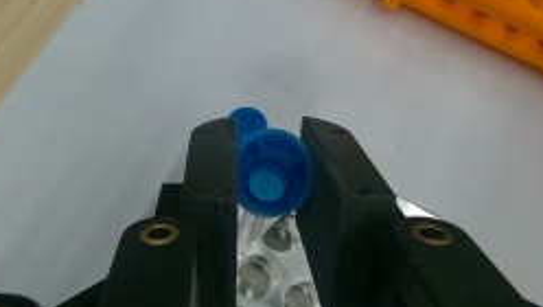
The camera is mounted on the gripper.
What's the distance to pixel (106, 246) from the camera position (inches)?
Pixel (106, 246) lies at roughly 10.9 in from the camera.
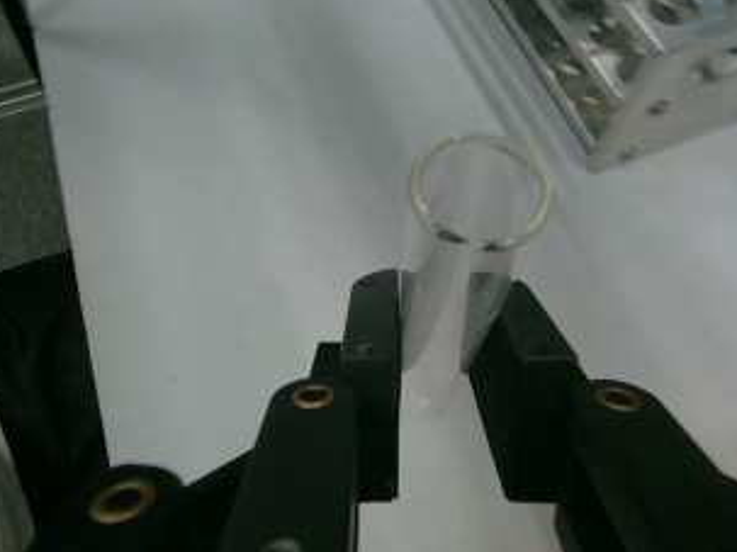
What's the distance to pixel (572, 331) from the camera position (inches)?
Pixel (572, 331) lies at roughly 8.6 in from the camera.
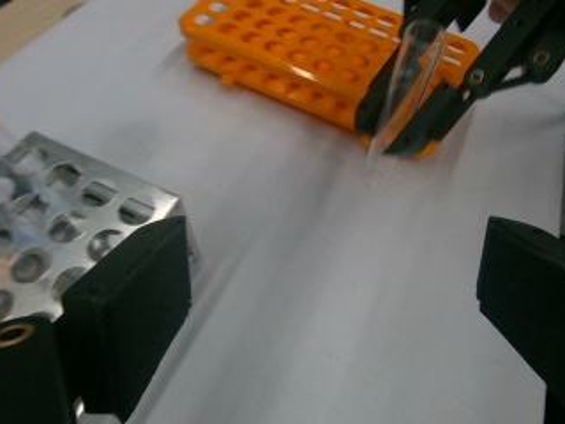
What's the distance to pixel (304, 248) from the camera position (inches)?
Pixel (304, 248) lies at roughly 10.9 in from the camera.
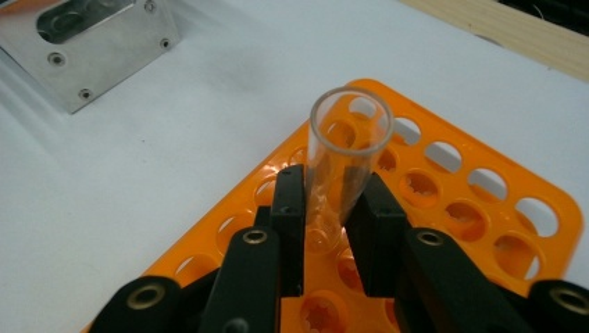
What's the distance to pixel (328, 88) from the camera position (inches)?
Pixel (328, 88) lies at roughly 8.8 in from the camera.
